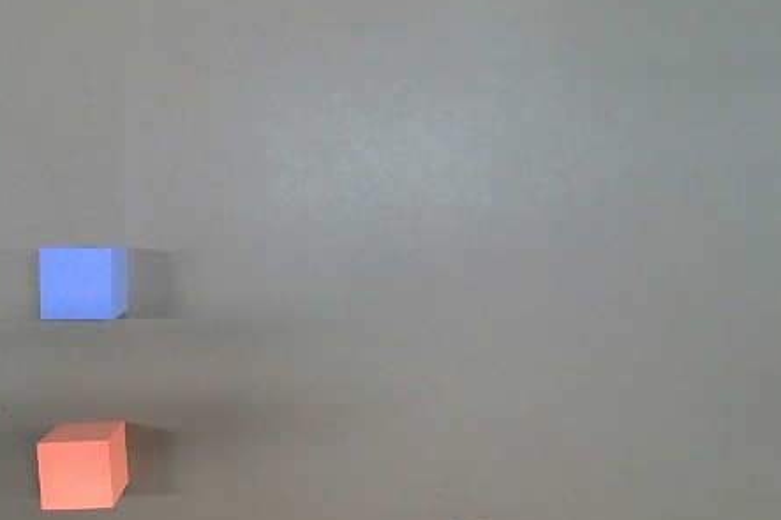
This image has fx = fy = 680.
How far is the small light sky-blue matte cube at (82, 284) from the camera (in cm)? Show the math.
Actual span ≈ 6.0 cm
Edge pixels: (82, 247), (82, 319)
Span in the image = 319 − 247 = 72 px
Depth = focal length × actual span / span in the image = 680 × 6.0 / 72 = 56.7 cm
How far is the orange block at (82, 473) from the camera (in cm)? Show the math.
Actual span ≈ 7.6 cm
Edge pixels: (80, 423), (84, 507)
Span in the image = √((84 − 80)² + (507 − 423)²) = 84 px
Depth = focal length × actual span / span in the image = 680 × 7.6 / 84 = 61.5 cm
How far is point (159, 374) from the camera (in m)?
0.636
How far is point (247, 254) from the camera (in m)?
0.625
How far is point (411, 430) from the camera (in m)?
0.646
